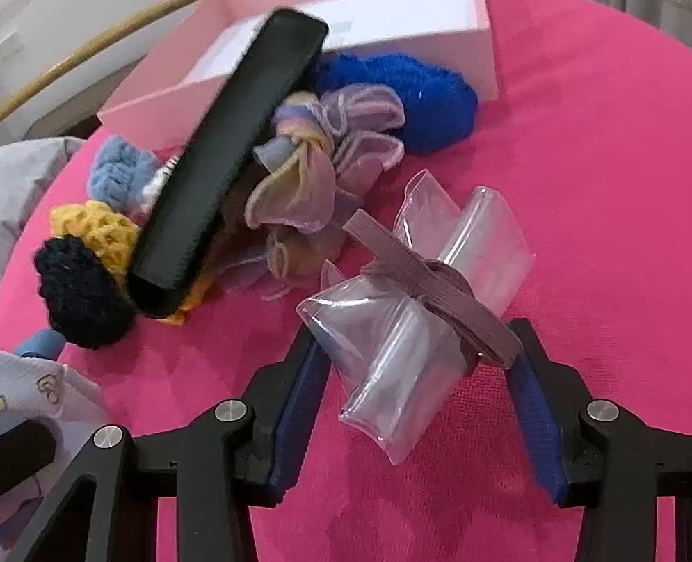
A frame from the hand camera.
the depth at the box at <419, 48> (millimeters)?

Maybe 194 mm.

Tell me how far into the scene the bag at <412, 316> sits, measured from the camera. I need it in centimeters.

The camera is 10.0 cm from the bag at <412, 316>.

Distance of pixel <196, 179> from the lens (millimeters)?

Around 152 mm.

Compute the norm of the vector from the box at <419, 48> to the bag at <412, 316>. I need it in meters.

Best guess: 0.159 m.

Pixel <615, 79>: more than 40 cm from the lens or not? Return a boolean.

false

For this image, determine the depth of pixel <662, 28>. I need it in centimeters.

The depth is 84.3 cm.

